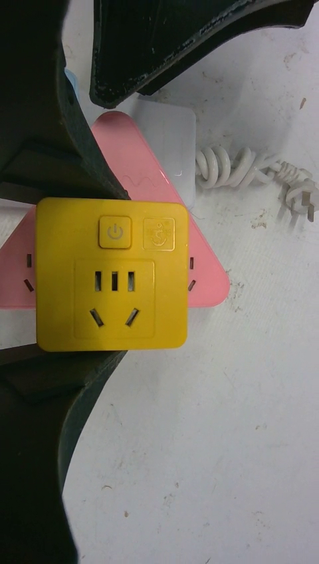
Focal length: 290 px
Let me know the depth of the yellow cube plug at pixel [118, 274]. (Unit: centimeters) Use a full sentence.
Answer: The depth of the yellow cube plug at pixel [118, 274] is 10.9 cm.
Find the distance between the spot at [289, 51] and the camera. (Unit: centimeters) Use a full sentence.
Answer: From the viewpoint of this photo, the spot at [289, 51] is 26.9 cm away.
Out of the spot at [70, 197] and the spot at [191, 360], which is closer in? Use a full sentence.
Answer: Between the spot at [70, 197] and the spot at [191, 360], the one that comes first in depth is the spot at [70, 197].
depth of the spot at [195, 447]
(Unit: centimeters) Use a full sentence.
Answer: The z-distance from the camera to the spot at [195, 447] is 24.6 cm.
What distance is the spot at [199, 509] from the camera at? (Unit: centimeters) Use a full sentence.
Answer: The range from the camera to the spot at [199, 509] is 24.7 cm.
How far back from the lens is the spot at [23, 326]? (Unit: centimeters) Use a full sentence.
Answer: In this image, the depth of the spot at [23, 326] is roughly 21.3 cm.
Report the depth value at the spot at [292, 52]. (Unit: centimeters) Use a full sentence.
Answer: The distance from the camera to the spot at [292, 52] is 26.9 cm.
